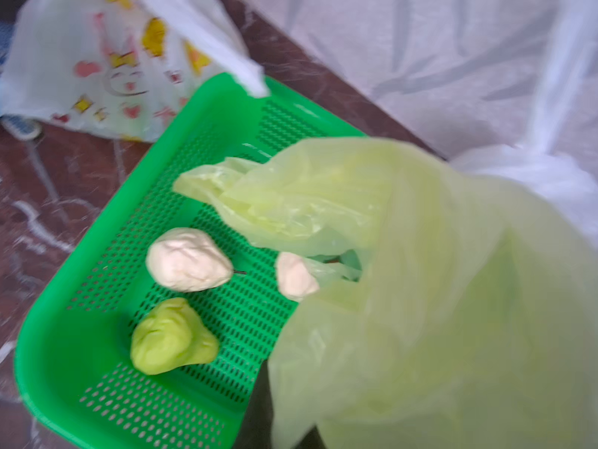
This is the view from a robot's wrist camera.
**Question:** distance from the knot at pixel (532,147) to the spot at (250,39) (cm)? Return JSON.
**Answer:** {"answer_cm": 42.7}

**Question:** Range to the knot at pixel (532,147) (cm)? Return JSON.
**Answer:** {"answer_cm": 26.1}

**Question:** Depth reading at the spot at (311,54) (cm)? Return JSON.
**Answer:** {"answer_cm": 46.7}

